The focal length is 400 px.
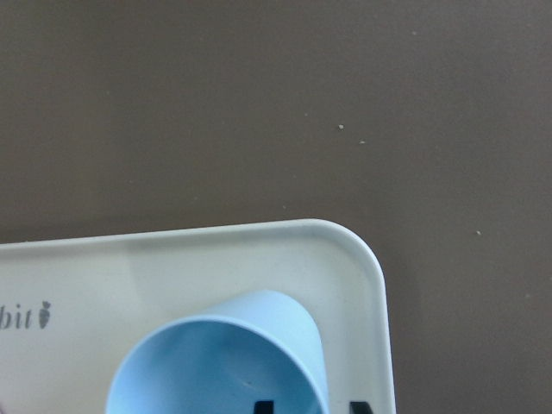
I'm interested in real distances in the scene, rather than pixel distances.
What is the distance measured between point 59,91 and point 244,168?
115 millimetres

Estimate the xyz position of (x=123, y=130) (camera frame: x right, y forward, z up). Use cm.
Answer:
(-8.4, 21.9, 4.1)

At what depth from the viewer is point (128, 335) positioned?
227 millimetres

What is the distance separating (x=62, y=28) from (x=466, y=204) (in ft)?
0.77

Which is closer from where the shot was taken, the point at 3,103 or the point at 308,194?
the point at 308,194

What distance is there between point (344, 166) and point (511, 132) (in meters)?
0.08

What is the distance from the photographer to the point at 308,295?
0.679 feet

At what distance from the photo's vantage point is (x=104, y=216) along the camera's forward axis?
8.89 inches

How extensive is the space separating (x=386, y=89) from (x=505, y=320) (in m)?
0.13

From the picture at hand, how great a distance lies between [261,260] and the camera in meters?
0.21

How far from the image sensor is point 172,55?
8.29 inches

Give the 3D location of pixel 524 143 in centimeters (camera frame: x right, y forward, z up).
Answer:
(11.5, 18.4, 2.9)

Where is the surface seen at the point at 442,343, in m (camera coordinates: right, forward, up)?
(0.083, 0.199, -0.069)

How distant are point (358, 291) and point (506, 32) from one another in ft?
0.46

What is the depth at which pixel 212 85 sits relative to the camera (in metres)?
0.21

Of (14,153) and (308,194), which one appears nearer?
(308,194)

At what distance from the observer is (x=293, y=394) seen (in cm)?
20.8

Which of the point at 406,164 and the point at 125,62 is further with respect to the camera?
the point at 125,62

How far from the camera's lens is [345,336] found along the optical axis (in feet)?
0.67

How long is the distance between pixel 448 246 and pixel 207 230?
121 millimetres

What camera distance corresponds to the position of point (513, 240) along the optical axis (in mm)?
189
